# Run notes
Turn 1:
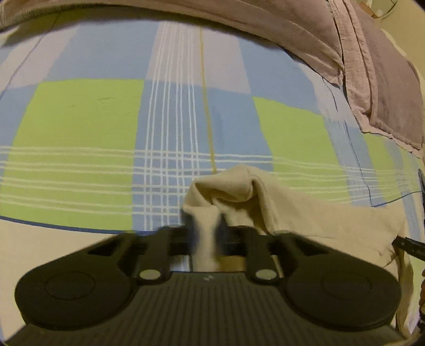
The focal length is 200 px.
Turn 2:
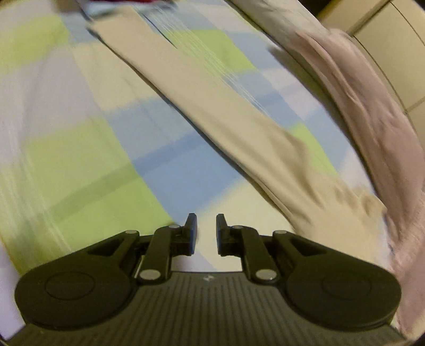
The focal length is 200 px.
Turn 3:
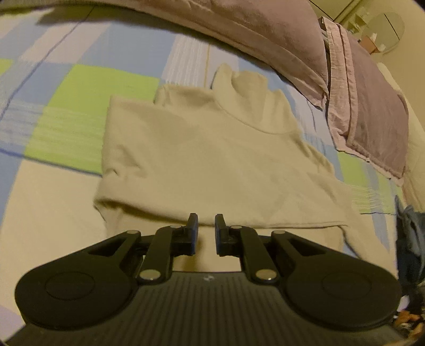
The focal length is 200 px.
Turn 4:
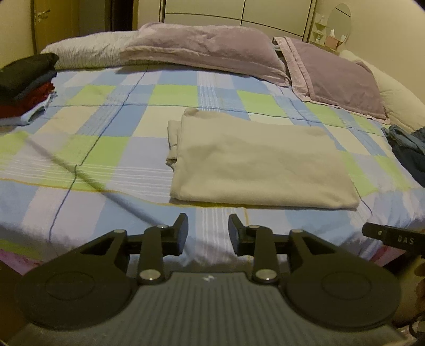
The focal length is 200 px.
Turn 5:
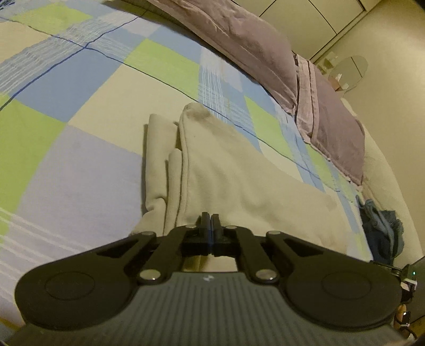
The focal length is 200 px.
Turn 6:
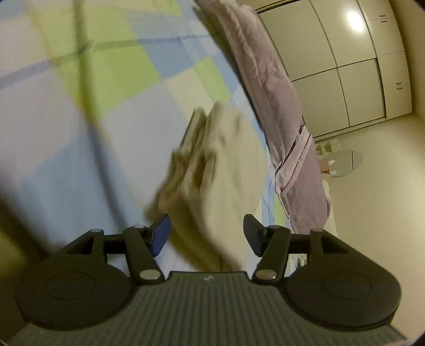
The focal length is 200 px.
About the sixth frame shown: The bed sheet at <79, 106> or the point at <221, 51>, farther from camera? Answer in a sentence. The point at <221, 51> is more distant.
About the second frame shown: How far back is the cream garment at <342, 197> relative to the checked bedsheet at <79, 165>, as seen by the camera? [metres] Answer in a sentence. The gap is 0.185 meters.
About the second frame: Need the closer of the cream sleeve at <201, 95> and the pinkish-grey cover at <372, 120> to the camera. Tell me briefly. Should be the cream sleeve.
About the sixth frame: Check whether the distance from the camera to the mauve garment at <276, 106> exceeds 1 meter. no
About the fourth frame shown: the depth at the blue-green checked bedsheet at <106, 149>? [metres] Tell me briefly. Depth: 0.357 meters.
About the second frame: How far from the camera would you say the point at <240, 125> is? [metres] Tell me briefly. Around 0.267 meters.
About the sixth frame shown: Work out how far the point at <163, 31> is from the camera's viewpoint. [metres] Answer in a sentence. Its depth is about 0.322 meters.
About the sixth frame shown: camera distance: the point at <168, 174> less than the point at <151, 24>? yes
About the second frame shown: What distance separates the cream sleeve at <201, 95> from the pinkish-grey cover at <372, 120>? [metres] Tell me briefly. 0.453 meters
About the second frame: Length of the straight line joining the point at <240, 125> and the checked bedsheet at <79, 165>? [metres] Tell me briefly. About 0.204 meters, straight-line.
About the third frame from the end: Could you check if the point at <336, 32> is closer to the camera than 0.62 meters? no
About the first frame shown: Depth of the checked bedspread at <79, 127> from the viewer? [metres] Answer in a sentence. I'd say 0.144 meters.
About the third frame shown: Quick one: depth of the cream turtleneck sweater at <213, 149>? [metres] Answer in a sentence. Its depth is about 0.258 meters.
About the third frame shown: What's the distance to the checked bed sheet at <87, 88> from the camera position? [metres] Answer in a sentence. Its depth is about 0.213 meters.
